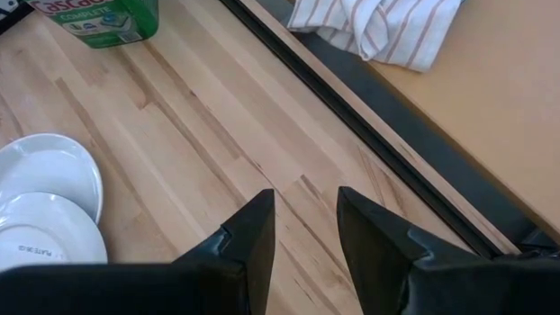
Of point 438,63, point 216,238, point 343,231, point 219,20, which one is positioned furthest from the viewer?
point 219,20

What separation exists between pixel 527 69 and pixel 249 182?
1.449 feet

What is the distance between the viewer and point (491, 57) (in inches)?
17.26

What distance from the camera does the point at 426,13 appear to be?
1.352 ft

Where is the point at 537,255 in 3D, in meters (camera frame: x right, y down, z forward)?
(0.316, 0.120, 0.357)

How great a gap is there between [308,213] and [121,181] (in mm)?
293

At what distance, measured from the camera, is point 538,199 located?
0.39m

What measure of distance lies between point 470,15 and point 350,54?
195 mm

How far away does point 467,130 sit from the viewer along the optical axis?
41.8 centimetres

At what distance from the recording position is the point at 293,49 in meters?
0.46

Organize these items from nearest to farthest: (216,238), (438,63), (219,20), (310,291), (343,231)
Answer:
1. (216,238)
2. (343,231)
3. (310,291)
4. (438,63)
5. (219,20)

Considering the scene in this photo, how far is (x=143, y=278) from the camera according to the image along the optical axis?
1.35 inches

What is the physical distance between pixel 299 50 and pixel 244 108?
126 millimetres

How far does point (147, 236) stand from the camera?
0.43m

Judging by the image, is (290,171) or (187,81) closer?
(290,171)

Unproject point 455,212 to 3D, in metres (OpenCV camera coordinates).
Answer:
(0.231, 0.073, 0.385)

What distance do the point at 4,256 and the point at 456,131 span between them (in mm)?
667

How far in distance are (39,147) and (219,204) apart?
0.32 metres

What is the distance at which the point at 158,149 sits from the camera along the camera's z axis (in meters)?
0.46

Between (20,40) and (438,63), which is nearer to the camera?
(438,63)

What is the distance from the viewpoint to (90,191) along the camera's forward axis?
448 mm

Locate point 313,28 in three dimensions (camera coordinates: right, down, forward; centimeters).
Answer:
(5.4, -20.7, 46.7)

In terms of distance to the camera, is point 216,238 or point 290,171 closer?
point 216,238
